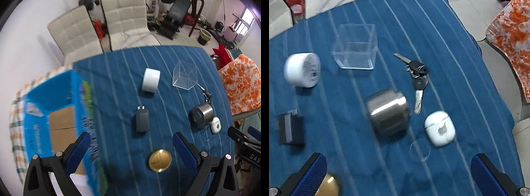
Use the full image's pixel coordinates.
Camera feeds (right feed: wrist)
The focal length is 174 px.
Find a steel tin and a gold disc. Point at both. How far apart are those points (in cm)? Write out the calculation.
Steel tin: pixel (388, 112), depth ≈ 24.5 cm
Gold disc: pixel (325, 191), depth ≈ 25.5 cm
Offset across the image ≈ 17.9 cm
Depth offset = 25.5 - 24.5 = 1.0 cm
Distance = √(offset across the image² + depth offset²) = √(17.9² + 1.0²) = 17.9 cm
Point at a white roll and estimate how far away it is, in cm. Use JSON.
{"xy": [303, 71], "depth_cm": 27.3}
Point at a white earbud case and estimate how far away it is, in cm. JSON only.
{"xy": [440, 129], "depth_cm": 27.8}
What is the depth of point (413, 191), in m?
0.267
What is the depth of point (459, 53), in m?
0.324
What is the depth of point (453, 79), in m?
0.312
